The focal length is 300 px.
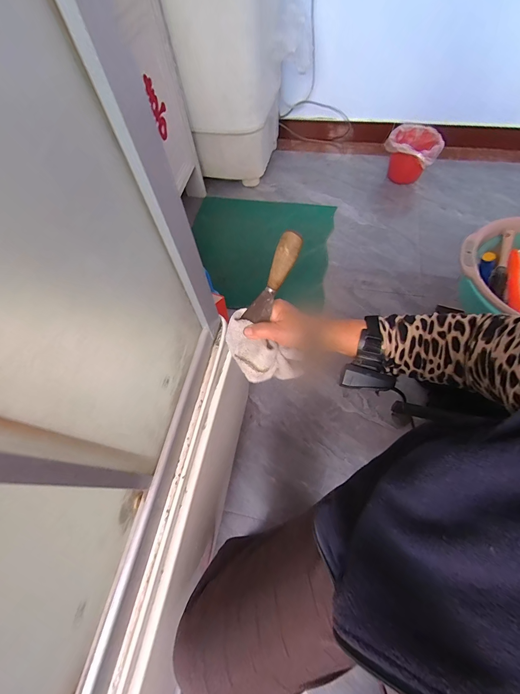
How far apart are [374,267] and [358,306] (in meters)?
0.233

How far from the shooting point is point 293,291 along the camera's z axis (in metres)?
1.097

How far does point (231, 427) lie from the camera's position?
885 millimetres

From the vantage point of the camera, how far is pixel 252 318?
45.1 cm

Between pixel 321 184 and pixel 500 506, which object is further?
pixel 321 184

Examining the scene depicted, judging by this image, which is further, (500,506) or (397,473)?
(397,473)

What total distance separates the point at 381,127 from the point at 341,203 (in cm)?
47.4

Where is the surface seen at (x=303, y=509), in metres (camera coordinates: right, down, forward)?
(0.116, 0.432, 0.788)

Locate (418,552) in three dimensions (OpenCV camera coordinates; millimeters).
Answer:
(115, 150, 217)

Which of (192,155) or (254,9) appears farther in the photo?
(192,155)

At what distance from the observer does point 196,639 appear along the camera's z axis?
32.4cm

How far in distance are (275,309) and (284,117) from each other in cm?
149.4

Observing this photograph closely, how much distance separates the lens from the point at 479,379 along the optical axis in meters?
0.327

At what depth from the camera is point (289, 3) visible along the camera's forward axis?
96.1 centimetres

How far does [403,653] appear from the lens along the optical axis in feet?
0.611

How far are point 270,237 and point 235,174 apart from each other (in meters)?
0.392

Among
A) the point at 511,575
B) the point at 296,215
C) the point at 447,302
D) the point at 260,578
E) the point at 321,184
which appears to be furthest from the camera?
the point at 321,184

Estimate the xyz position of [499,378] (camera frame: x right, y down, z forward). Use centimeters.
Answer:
(21.9, 2.9, 27.1)

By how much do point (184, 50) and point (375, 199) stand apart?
2.887ft

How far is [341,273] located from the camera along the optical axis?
1120mm

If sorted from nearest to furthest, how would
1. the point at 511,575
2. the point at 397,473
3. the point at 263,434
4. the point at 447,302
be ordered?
1. the point at 511,575
2. the point at 397,473
3. the point at 263,434
4. the point at 447,302

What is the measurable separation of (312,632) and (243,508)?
19.54 inches

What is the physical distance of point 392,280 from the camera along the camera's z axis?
1.102m
